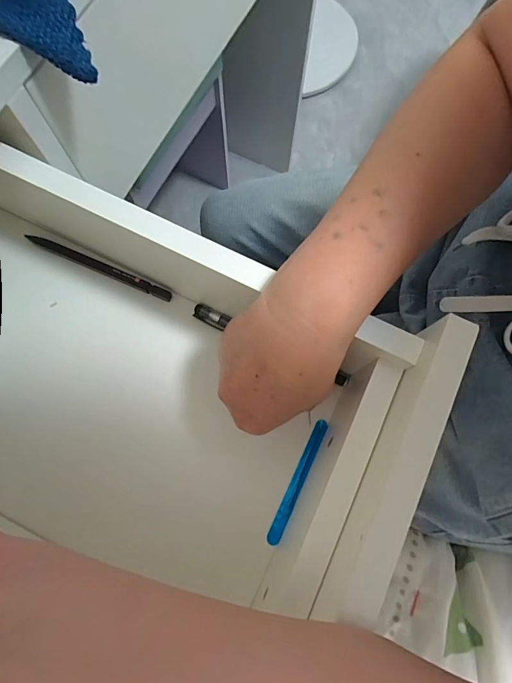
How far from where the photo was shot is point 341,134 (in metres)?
1.189

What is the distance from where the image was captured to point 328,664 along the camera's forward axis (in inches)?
5.98

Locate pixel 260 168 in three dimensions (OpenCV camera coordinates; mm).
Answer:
(12, -500, 1125)

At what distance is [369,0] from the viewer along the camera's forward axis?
1.283 m

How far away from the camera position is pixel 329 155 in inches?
44.70

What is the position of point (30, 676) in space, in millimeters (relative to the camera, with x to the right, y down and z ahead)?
(-78, 116, 134)

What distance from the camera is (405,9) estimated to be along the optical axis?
4.307 ft

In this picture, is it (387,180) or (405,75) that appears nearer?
(387,180)

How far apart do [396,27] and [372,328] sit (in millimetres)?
1516

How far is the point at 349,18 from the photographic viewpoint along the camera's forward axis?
121.6 centimetres

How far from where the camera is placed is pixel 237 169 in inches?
42.94

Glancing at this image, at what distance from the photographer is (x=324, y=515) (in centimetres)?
23.1

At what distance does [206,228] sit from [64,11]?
0.289m

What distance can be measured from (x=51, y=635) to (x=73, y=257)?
285mm

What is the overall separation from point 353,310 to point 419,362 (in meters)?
0.067

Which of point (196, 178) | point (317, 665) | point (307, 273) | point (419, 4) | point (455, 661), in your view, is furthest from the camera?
point (419, 4)

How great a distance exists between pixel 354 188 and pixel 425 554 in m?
0.333

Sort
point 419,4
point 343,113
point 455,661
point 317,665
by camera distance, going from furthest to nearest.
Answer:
point 419,4
point 343,113
point 455,661
point 317,665

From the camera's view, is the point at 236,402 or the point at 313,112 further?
the point at 313,112

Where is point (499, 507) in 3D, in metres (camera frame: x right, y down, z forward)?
(0.174, 0.118, 0.277)

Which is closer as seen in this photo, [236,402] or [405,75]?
[236,402]

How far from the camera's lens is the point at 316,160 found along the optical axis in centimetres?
114.1

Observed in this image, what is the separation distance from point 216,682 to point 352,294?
0.173 meters
